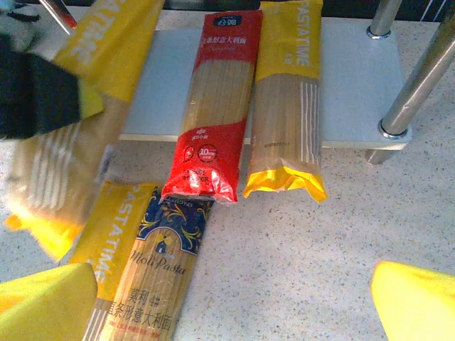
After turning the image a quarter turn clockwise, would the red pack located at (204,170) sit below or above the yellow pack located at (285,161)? Above.
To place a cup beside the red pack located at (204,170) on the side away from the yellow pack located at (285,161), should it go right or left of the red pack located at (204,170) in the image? Left.
